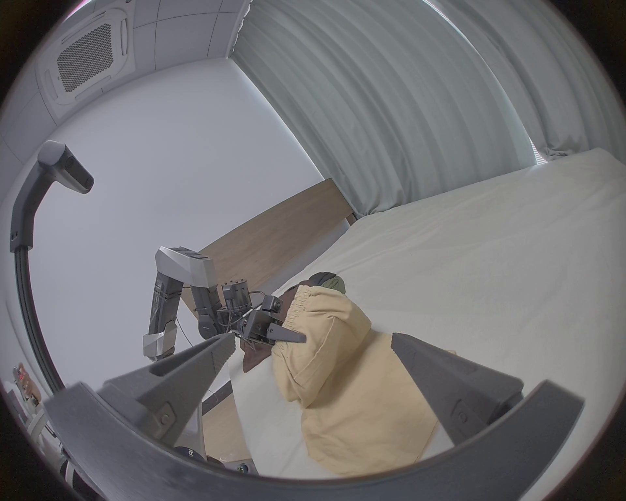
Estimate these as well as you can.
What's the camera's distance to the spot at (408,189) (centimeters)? 109.4cm
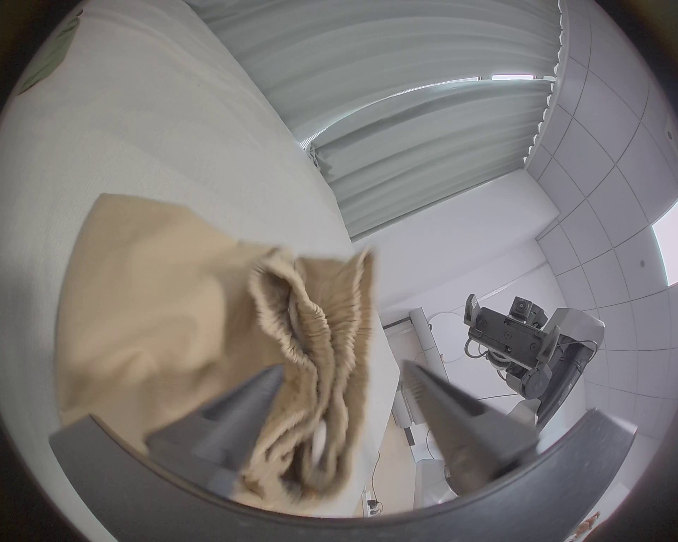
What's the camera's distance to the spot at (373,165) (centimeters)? 134.3cm
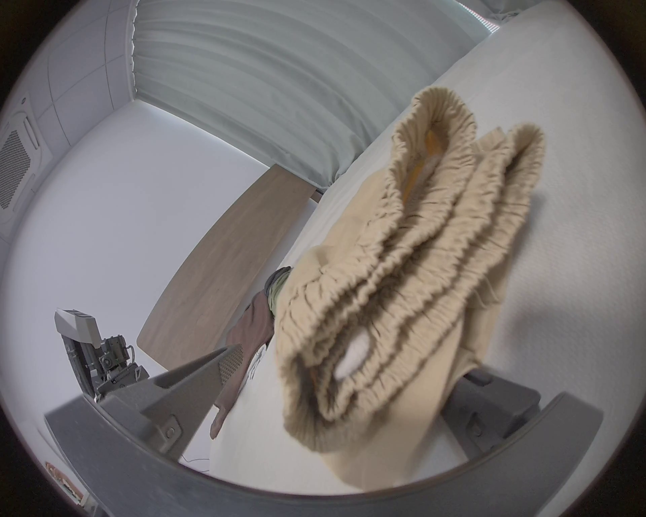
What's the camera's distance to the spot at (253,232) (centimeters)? 101.3cm
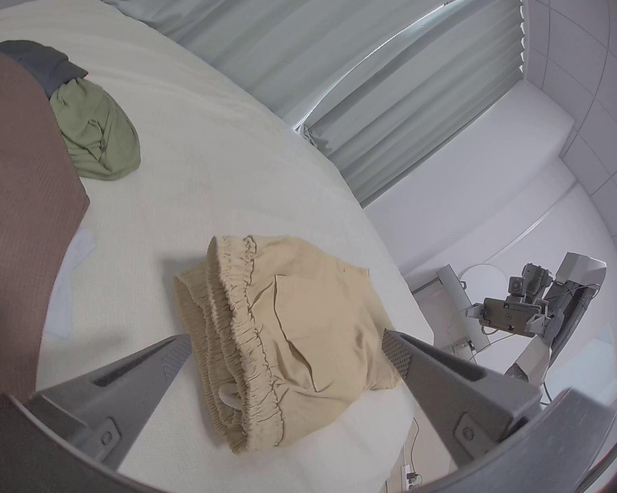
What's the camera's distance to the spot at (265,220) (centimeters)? 32.4cm
